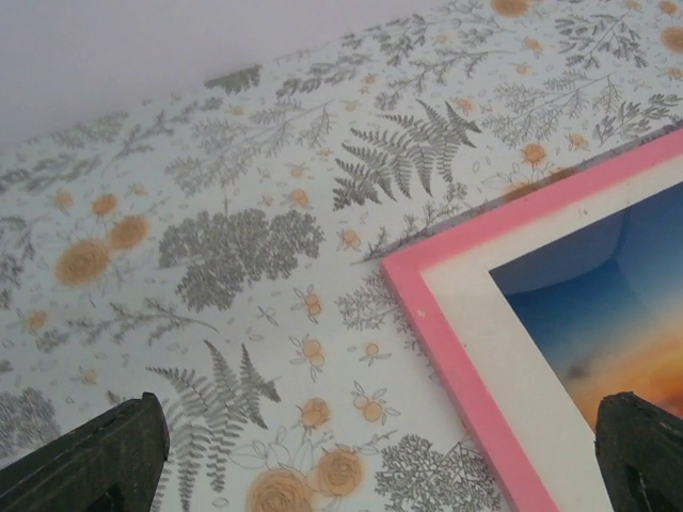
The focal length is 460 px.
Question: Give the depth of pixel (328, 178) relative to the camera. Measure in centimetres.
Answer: 40.0

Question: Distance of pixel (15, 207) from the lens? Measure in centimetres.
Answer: 40.5

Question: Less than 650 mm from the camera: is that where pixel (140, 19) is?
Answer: Yep.

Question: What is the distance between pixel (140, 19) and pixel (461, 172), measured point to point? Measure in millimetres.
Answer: 299

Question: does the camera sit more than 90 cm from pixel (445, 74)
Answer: Nope.

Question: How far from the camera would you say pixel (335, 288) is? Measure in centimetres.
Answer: 35.1

